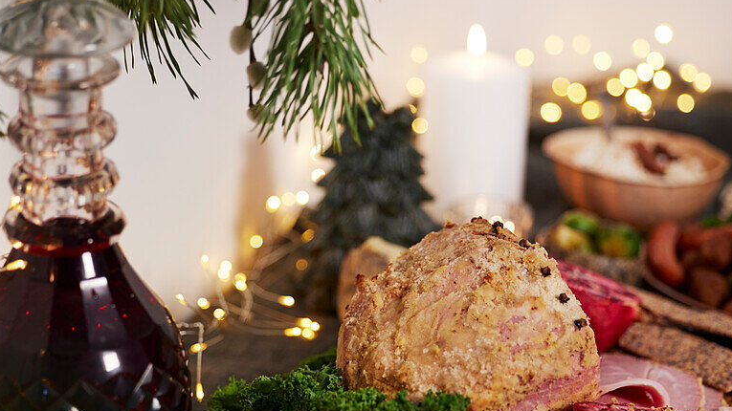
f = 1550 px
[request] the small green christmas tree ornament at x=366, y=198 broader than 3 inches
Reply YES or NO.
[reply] YES
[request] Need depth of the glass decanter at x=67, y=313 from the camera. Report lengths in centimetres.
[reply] 78.5 centimetres
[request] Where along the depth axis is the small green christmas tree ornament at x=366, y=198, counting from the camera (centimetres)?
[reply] 123.6 centimetres
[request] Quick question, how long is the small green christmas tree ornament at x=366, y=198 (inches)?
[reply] 6.9 inches
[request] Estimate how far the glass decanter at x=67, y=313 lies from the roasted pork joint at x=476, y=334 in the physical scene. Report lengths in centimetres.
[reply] 22.3 centimetres
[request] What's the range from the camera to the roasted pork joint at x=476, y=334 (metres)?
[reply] 0.850 metres
